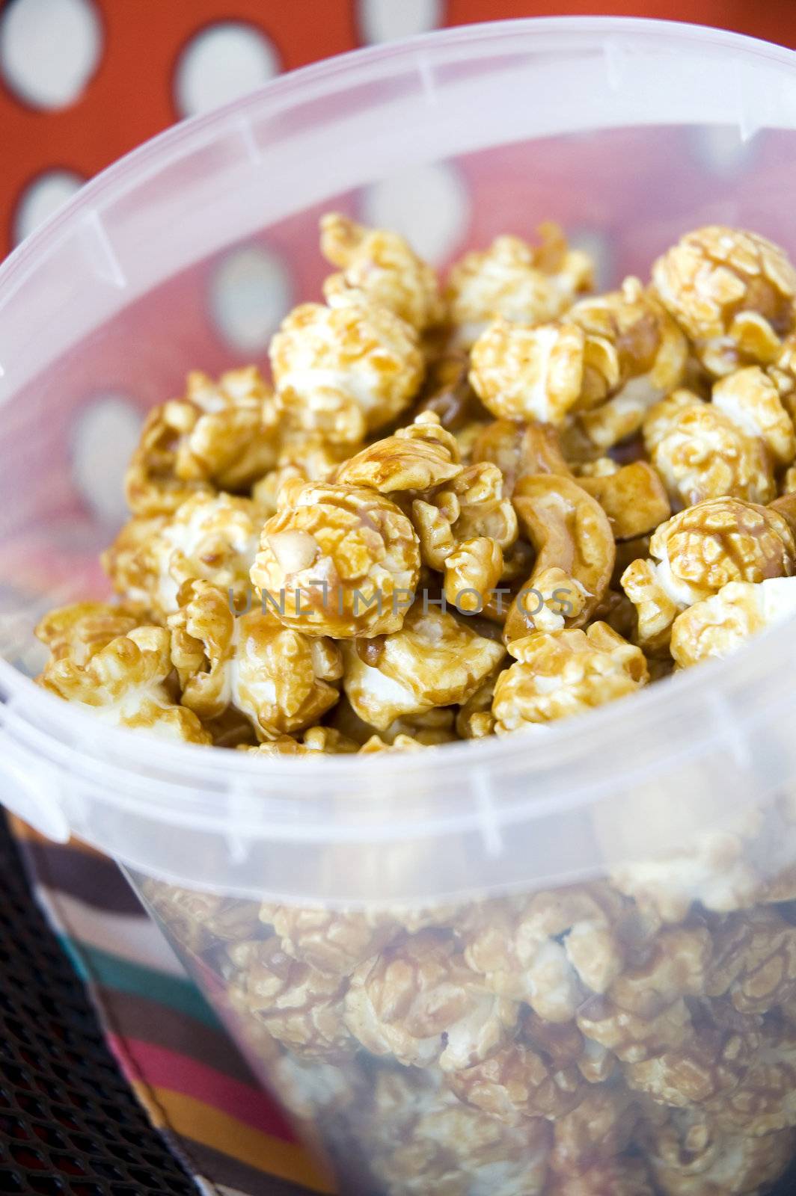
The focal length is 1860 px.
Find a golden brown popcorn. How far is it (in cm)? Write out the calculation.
Position in the image: (426, 1006)
Edge pixels: (351, 982), (510, 1032)
Apparent size = sqrt((510 - 351)**2 + (1032 - 982)**2) = 167 px
Real size ~ 2.8 cm
Depth = focal length * real size / apparent size = 1860 * 2.8 / 167 = 31.2 cm
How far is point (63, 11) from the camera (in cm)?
46.5
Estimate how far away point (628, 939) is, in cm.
30.6
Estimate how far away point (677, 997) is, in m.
0.311
